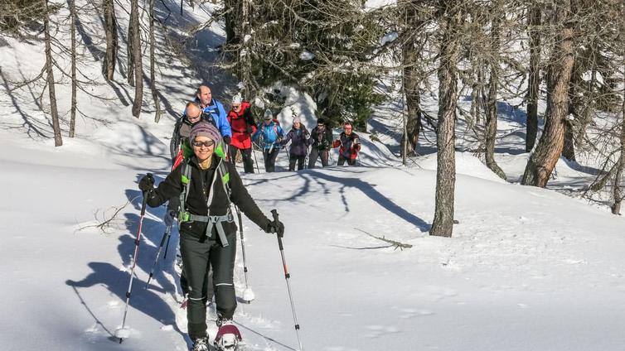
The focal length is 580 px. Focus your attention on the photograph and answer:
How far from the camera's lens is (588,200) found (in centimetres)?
1639

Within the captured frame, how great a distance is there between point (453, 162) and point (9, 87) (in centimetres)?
2041

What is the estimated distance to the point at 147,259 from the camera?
7805 millimetres

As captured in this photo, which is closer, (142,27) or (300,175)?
(300,175)

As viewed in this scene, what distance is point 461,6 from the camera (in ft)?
29.2

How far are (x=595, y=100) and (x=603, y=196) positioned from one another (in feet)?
17.9

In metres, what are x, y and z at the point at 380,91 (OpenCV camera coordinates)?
(2.89, -3.56, 24.75)

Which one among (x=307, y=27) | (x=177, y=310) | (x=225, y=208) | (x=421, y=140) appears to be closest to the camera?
(x=225, y=208)

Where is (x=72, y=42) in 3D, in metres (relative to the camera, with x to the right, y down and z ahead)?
(-7.44, -4.12, 18.12)

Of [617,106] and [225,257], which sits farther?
[617,106]

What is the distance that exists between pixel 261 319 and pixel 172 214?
144cm

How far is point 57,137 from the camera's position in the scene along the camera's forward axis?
1780 centimetres

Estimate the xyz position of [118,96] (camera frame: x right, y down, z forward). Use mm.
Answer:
(-8821, -3608, 26656)

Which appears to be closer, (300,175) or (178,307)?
(178,307)

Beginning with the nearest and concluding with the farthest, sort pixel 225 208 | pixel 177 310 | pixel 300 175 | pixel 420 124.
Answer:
pixel 225 208
pixel 177 310
pixel 300 175
pixel 420 124

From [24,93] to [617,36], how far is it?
2188 cm

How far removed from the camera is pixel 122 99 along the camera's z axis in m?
26.4

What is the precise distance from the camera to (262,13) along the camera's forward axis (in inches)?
854

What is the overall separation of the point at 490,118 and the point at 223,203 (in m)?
14.5

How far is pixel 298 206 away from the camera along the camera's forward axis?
11422 mm

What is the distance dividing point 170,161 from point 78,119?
257 inches

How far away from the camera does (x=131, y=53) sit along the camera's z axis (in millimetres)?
28422

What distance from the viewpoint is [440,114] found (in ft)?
32.7
